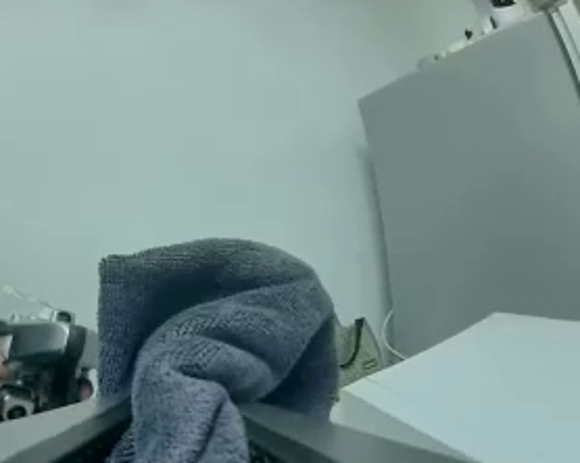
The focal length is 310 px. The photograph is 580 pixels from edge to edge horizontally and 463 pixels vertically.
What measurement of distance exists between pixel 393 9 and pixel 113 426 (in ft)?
5.148

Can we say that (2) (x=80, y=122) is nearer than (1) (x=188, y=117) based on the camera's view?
Yes

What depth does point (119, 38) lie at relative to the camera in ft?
2.234

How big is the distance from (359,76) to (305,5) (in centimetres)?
30.1

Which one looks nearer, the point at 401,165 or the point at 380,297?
the point at 401,165

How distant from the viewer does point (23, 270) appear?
53.0 centimetres

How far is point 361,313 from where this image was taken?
931mm

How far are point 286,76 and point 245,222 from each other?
0.461m

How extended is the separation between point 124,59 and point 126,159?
0.285 meters

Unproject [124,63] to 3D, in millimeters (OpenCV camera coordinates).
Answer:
(-399, -448, 681)

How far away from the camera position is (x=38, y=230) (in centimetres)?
55.4

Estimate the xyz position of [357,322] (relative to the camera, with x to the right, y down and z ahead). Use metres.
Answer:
(0.167, 0.213, 0.765)

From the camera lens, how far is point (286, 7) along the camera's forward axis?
3.091 feet

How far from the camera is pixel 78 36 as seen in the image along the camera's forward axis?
2.058 feet

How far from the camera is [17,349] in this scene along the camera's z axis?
6.91 inches

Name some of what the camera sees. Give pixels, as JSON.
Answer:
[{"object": "blue-grey cloth", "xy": [203, 368]}]

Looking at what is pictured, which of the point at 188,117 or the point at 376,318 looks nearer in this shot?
the point at 188,117

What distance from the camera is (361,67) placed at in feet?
3.451
